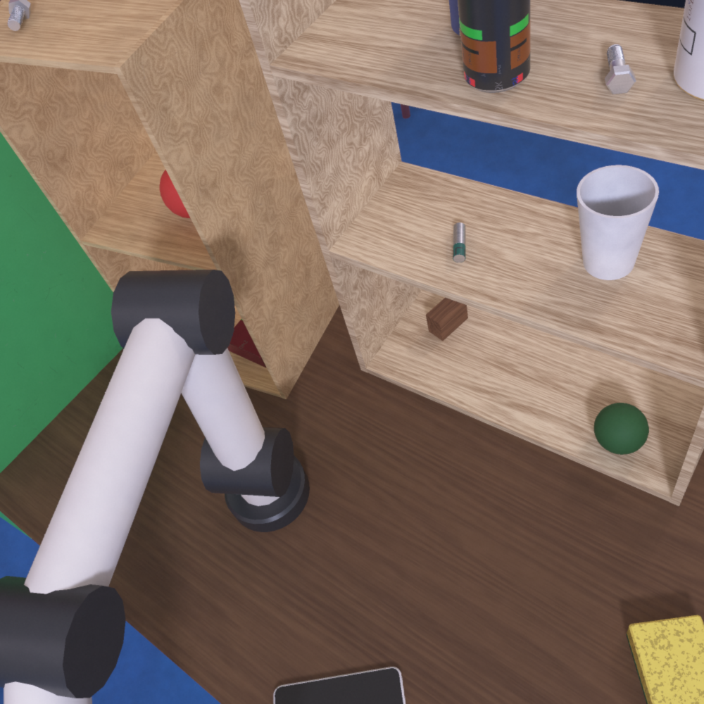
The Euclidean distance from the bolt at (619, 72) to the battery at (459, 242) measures 30.0 centimetres.
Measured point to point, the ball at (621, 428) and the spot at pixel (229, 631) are 53.2 centimetres apart.
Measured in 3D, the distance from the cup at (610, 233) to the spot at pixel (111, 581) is 74.8 centimetres.
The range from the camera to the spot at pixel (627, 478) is 88.6 centimetres.
